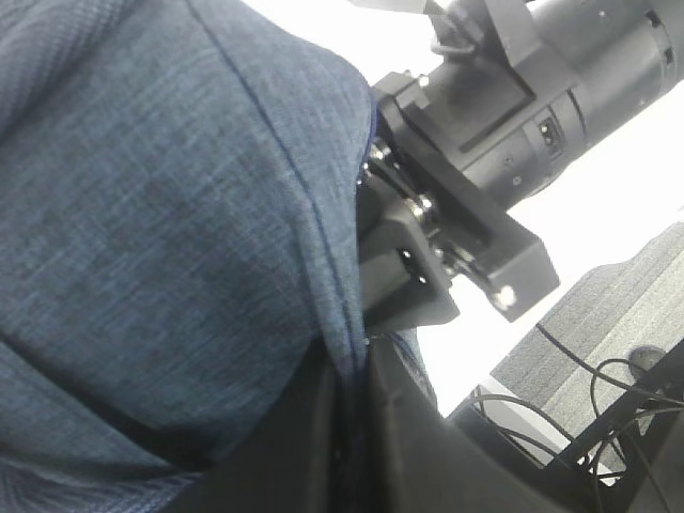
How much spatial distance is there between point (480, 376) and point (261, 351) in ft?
1.04

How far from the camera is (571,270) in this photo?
0.43 m

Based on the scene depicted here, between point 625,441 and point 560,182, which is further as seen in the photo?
point 625,441

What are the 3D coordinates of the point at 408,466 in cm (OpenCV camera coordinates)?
(0.9, 3.0, 7.1)

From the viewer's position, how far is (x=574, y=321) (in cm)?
143.7

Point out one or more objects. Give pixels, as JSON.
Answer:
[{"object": "fabric", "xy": [160, 192]}]

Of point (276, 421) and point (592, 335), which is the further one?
point (592, 335)

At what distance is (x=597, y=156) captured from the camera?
17.22 inches

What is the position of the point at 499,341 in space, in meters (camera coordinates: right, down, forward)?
(0.121, 0.078, 0.405)

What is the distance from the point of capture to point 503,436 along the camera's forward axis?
0.68m

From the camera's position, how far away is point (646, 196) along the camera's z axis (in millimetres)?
465

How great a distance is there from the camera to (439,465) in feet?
0.23

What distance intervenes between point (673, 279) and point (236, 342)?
5.885 ft

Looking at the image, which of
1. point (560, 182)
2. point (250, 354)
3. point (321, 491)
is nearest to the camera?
point (321, 491)

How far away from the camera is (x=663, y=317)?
157.5cm

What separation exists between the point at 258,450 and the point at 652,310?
5.778 ft

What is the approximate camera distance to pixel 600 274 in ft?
4.80
